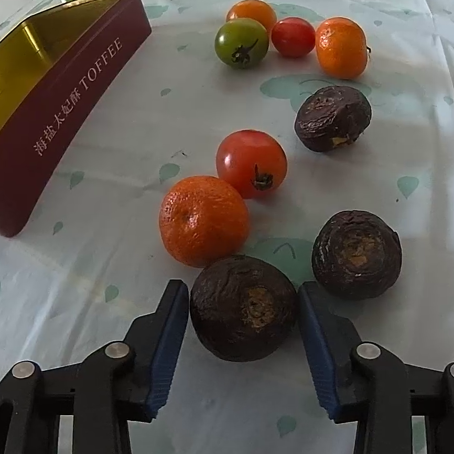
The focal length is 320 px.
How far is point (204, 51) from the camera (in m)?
0.231
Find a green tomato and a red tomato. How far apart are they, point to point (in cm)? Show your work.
Green tomato: pixel (240, 42), depth ~ 18.8 cm
Red tomato: pixel (249, 159), depth ~ 13.5 cm
Gap across the image ~ 8.4 cm
Depth gap = 18.8 - 13.5 = 5.3 cm
Straight-line distance = sqrt(gap across the image**2 + depth gap**2) = sqrt(8.4**2 + 5.3**2) = 9.9 cm
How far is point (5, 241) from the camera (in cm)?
16.7
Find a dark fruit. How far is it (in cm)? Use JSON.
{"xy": [244, 305], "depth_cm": 10.4}
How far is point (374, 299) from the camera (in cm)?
12.1
